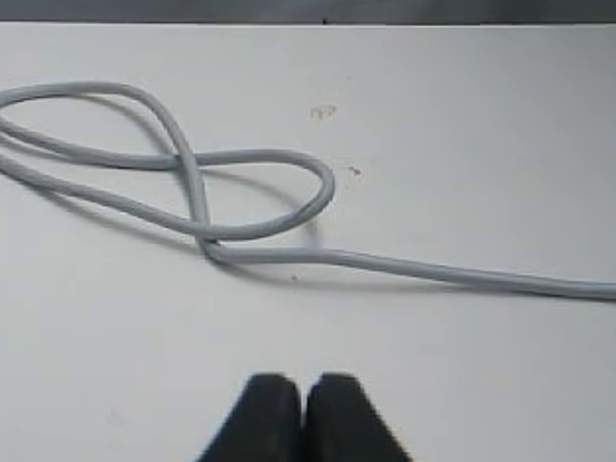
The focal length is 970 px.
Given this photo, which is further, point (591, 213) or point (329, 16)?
point (329, 16)

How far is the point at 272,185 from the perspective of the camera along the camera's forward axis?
497 mm

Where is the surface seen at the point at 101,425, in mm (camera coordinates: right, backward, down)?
(-76, -355, 71)

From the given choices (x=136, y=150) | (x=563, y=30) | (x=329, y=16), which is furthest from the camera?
(x=329, y=16)

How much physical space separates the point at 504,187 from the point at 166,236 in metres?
0.176

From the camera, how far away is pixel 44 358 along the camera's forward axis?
383 mm

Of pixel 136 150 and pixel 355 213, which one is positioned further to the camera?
pixel 136 150

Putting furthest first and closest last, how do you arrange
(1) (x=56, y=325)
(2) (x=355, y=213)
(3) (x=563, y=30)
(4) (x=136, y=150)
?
1. (3) (x=563, y=30)
2. (4) (x=136, y=150)
3. (2) (x=355, y=213)
4. (1) (x=56, y=325)

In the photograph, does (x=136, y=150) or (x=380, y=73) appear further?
(x=380, y=73)

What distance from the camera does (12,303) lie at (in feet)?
1.351

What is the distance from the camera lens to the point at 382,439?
0.099 m

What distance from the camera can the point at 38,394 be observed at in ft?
1.205

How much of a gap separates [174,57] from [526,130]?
22.9 cm

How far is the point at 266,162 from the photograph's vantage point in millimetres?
510

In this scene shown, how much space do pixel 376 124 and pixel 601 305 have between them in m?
0.184

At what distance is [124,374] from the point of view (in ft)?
1.236

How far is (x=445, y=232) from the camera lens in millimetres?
465

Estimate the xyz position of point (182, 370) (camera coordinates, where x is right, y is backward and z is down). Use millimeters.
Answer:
(-49, -380, 55)

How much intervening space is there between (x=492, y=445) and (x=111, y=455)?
13.6 cm

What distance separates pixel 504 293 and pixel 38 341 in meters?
0.199

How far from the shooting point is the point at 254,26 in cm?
67.0

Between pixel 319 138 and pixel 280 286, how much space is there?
13.7 cm

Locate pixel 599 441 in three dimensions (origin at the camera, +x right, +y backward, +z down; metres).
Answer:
(0.105, -0.356, 0.076)
